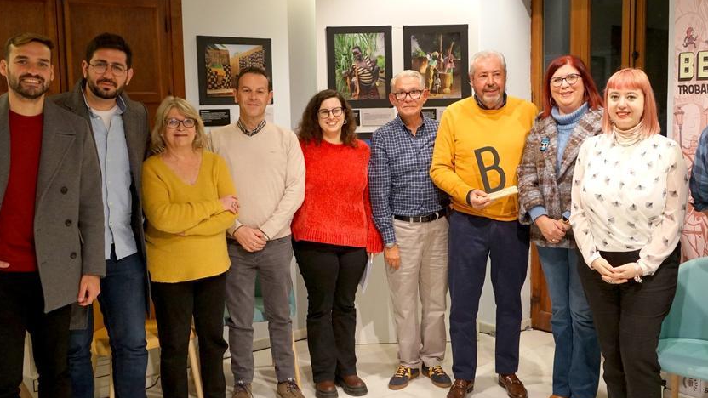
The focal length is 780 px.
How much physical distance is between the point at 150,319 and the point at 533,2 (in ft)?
10.0

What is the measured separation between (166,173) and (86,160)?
388mm

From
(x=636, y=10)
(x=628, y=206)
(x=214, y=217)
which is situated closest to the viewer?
(x=628, y=206)

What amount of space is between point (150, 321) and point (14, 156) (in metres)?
1.26

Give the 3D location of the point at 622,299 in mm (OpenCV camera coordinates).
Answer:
(1041, 391, 2997)

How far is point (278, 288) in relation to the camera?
3797 mm

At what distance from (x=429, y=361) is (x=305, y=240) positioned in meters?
0.98

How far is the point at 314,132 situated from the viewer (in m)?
3.81

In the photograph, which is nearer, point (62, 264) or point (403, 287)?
point (62, 264)

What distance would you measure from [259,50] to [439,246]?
1.75m

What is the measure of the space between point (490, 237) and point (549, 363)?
112 centimetres

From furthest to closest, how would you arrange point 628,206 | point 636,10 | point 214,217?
point 636,10 > point 214,217 > point 628,206

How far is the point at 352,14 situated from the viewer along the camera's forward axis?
4775 mm

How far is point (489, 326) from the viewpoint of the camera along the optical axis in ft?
16.7

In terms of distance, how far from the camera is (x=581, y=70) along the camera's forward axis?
11.0 feet

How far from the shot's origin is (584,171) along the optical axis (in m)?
3.03

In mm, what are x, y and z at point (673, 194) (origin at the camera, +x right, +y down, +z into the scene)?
(1174, -17, 2829)

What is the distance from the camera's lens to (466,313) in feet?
12.5

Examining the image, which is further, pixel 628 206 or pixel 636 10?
pixel 636 10

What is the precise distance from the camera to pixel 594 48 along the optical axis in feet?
15.2

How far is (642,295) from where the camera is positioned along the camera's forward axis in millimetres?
2924

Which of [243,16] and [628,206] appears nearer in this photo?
[628,206]

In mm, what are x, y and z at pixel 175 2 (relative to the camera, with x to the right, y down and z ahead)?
(-1006, -1114, 4440)
